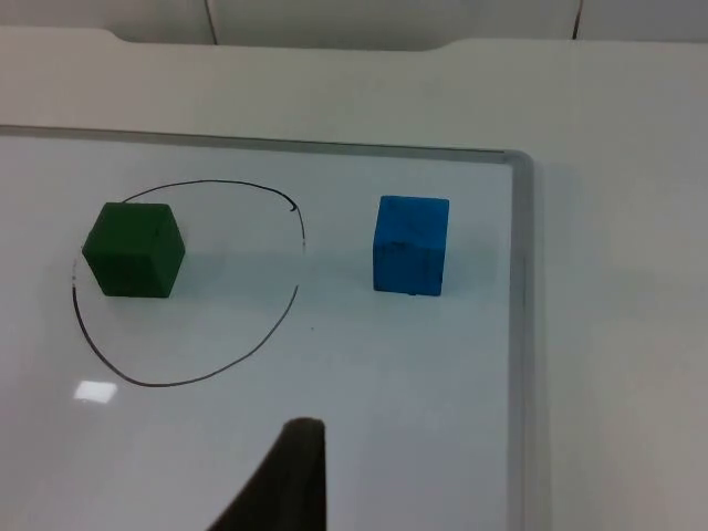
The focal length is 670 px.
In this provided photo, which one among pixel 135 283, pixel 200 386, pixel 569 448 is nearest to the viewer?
pixel 569 448

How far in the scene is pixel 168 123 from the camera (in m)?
0.647

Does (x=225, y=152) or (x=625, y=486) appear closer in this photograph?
(x=625, y=486)

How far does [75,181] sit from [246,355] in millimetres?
256

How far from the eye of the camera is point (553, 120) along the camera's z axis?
0.610m

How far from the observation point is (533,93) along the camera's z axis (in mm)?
639

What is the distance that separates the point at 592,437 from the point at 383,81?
16.22 inches

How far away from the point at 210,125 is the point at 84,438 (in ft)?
1.082

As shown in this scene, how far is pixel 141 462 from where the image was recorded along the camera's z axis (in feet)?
1.338

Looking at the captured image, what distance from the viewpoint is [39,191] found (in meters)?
0.584

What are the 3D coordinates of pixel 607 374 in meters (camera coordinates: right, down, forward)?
(0.161, 0.057, 0.430)

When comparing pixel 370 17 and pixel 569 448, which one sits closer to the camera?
pixel 569 448

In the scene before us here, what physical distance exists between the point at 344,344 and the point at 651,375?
0.195 m

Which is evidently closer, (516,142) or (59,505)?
(59,505)

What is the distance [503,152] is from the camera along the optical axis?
0.576m

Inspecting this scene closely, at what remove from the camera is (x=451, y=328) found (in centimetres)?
45.8

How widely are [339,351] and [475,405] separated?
96 mm

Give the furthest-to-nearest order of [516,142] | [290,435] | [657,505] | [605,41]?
[605,41]
[516,142]
[657,505]
[290,435]

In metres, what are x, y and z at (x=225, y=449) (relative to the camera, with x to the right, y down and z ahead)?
(-0.077, 0.100, 0.409)

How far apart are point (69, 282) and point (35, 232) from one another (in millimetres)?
70

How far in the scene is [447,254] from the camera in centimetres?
50.2

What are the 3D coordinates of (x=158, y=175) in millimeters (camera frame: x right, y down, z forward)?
(-168, -95, 587)

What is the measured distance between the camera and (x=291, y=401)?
428 mm
